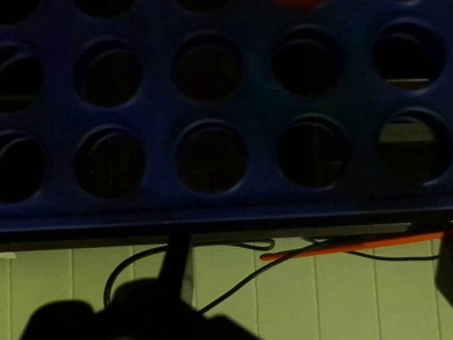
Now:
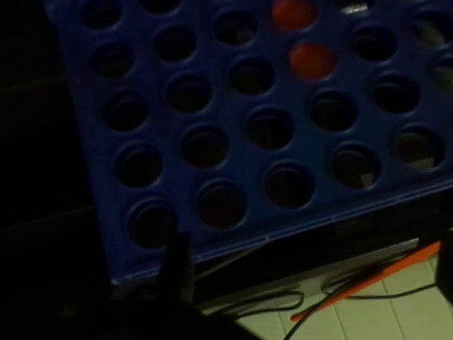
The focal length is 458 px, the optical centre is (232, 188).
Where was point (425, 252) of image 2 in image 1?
[414, 238]
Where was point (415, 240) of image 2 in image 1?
[406, 225]
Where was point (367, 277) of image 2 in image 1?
[346, 243]
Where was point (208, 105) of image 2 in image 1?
[128, 11]
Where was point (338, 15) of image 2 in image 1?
out of view
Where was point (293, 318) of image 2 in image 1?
[263, 258]
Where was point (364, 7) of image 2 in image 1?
out of view
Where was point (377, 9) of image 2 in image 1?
out of view
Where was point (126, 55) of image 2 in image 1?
out of view
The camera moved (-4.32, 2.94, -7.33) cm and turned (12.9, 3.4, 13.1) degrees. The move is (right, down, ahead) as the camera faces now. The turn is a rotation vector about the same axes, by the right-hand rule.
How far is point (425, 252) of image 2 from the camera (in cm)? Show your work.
Same point in image 1: (414, 238)
Lens distortion: small
Without the rotation = (414, 238) rotated by (-12.9, -3.4, -13.1) degrees = (409, 302)
Parallax in y = 302 - 252 = 50 px
Pixels from centre = 302 - 188 = 114 px
Depth = (focal length * move down - pixels from centre * move ahead) / parallax = (458 * 2.94 - 114 * (-7.33)) / 50 = (1346.52 - (-835.62)) / 50 = 2182.14 / 50 = 43.6 cm
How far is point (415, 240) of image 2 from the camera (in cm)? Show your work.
Same point in image 1: (406, 225)
Lens distortion: small
Without the rotation = (406, 225) rotated by (-12.9, -3.4, -13.1) degrees = (397, 291)
Parallax in y = 291 - 240 = 51 px
Pixels from centre = 291 - 188 = 103 px
Depth = (focal length * move down - pixels from centre * move ahead) / parallax = (458 * 2.94 - 103 * (-7.33)) / 51 = (1346.52 - (-754.99)) / 51 = 2101.51 / 51 = 41.2 cm
